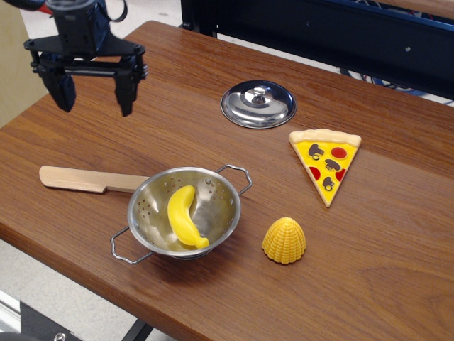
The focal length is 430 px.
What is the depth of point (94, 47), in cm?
34.9
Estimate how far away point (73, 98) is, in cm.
41.4
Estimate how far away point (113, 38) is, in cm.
37.1
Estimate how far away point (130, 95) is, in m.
0.38
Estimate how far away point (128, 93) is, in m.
0.38
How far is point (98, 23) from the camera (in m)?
0.35
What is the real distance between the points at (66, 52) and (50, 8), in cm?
4.3
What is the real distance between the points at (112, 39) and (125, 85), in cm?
4.0
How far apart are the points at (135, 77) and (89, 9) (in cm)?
7.1
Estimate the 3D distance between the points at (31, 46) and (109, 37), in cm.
6.4
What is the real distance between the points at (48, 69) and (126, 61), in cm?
6.6
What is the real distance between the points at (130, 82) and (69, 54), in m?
0.05
